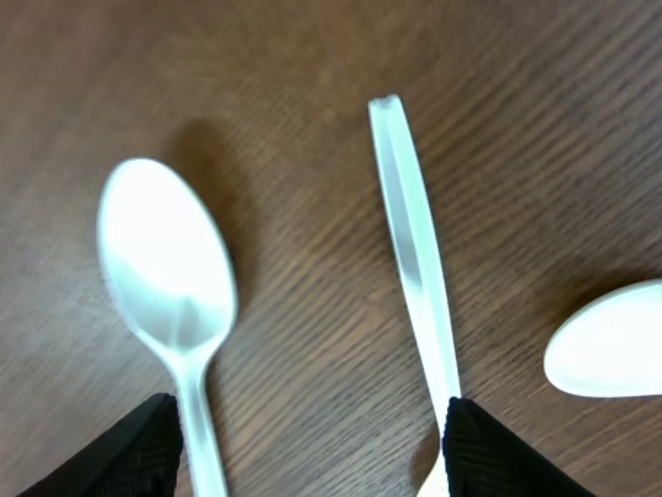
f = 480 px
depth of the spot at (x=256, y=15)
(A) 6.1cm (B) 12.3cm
(B) 12.3cm

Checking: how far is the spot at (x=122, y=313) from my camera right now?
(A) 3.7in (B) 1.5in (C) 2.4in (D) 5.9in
(D) 5.9in

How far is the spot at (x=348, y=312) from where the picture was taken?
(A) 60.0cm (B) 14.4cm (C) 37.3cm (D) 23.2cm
(B) 14.4cm

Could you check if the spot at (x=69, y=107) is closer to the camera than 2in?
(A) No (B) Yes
(A) No

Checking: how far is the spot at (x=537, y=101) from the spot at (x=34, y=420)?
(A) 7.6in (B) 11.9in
(A) 7.6in

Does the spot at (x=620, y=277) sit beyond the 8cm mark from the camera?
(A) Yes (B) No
(A) Yes

